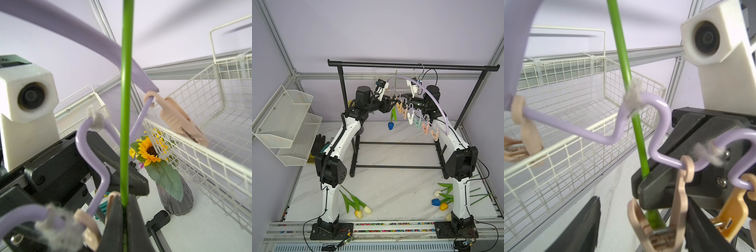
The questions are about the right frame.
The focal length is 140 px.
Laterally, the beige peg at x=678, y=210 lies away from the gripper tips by 0.020 meters to the right.
